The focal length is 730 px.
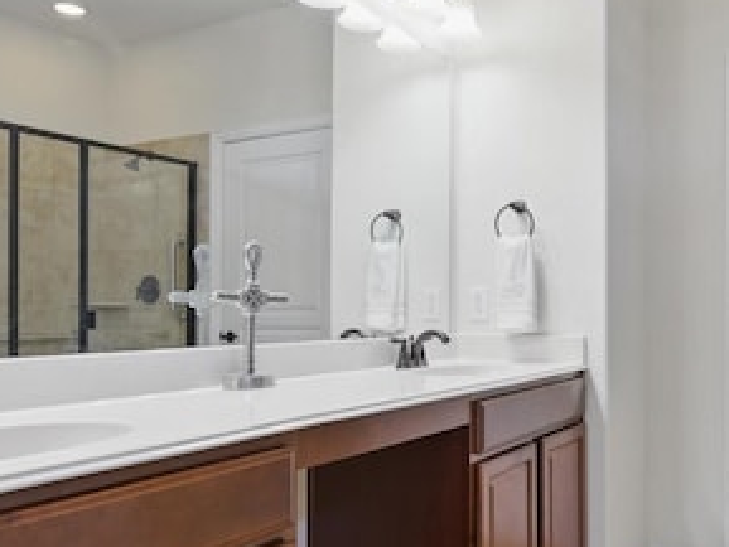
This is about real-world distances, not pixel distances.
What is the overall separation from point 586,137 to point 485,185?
0.42m

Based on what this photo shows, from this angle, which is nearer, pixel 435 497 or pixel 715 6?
pixel 435 497

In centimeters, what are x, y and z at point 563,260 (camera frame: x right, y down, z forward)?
(70, -4, 248)

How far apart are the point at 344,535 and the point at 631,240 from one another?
152 cm

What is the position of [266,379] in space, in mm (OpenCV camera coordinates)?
(-220, 257, 1829)

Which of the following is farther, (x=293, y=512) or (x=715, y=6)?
(x=715, y=6)

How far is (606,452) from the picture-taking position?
2394 mm

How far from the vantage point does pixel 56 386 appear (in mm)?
1543

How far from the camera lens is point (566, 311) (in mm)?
2470

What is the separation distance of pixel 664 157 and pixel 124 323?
2.13m

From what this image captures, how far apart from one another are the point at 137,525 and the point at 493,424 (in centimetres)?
104

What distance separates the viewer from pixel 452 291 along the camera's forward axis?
2703 mm

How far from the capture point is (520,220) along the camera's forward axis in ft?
8.46

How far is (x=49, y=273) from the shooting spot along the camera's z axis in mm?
1587

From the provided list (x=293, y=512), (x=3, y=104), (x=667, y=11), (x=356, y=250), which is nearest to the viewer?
(x=293, y=512)

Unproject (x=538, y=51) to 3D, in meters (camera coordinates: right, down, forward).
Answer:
(0.63, -0.79, 2.60)

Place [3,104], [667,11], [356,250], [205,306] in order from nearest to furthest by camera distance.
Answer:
1. [3,104]
2. [205,306]
3. [356,250]
4. [667,11]

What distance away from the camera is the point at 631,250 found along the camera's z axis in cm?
266

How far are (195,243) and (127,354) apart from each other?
1.07 feet

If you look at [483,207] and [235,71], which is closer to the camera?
[235,71]

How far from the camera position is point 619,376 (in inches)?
97.6

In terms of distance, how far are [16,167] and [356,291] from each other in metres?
1.04

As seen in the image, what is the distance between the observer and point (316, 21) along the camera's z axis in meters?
2.24
